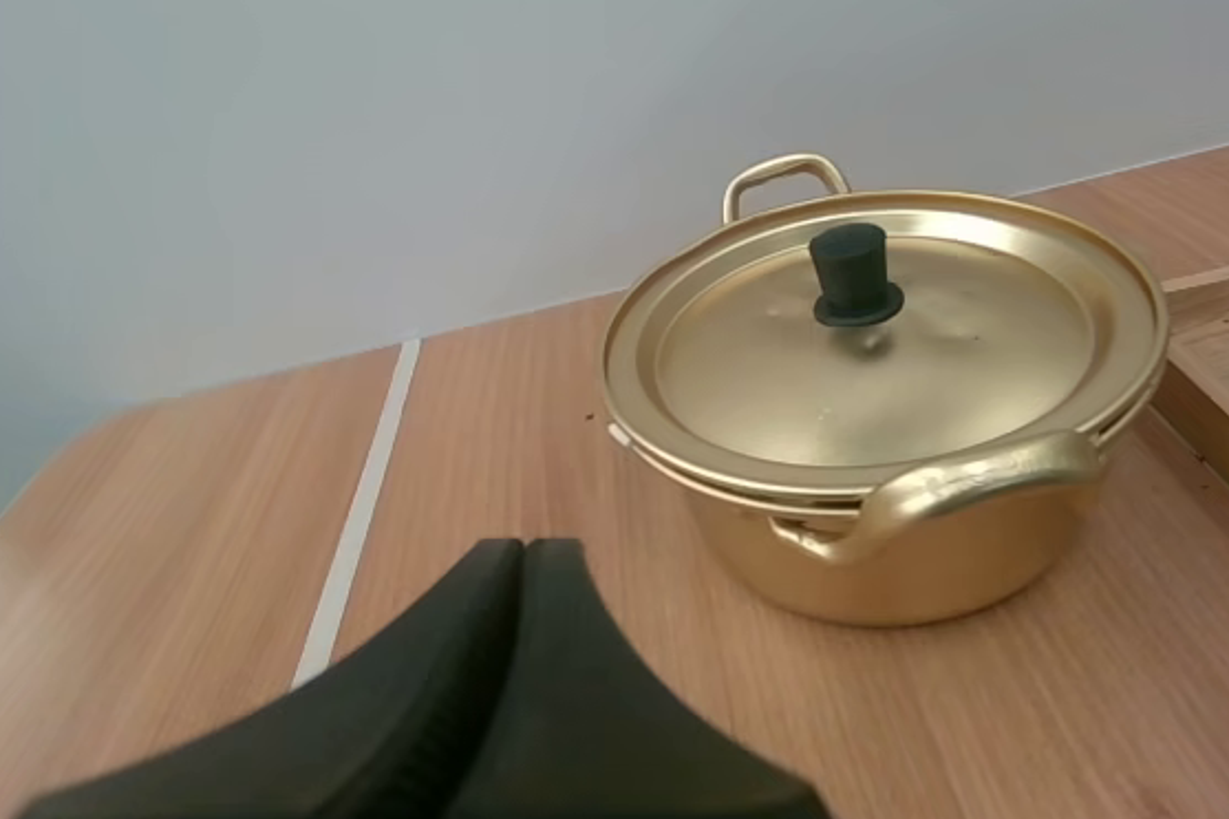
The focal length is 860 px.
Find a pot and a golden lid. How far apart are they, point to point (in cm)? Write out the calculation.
Pot: at (885, 389), depth ≈ 23.9 cm
Golden lid: at (1029, 330), depth ≈ 24.8 cm
Gap across the image ≈ 4.8 cm
Depth gap = 24.8 − 23.9 = 0.9 cm
Straight-line distance = √(gap across the image² + depth gap²) = √(4.8² + 0.9²) = 4.9 cm
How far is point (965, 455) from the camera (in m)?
0.18
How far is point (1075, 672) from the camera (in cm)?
23.4
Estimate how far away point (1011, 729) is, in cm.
22.5
